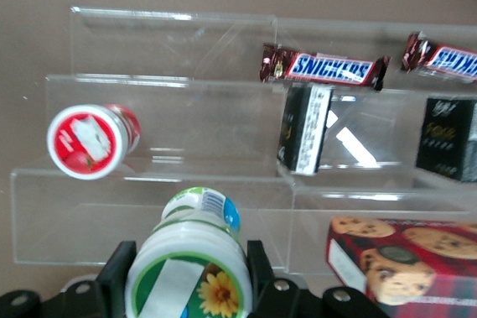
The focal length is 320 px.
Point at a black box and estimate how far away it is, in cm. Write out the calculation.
Position in the image: (448, 144)
Edges: (446, 96), (446, 176)
Size in pixels = 176 − 96 = 80 px
True size ≈ 7.2 cm
Depth = focal length × true size / size in pixels = 320 × 7.2 / 80 = 28.8 cm
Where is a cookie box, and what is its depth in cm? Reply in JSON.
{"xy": [414, 266], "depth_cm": 19.8}
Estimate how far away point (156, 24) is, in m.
0.389
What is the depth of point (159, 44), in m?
0.392
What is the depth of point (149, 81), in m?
0.397
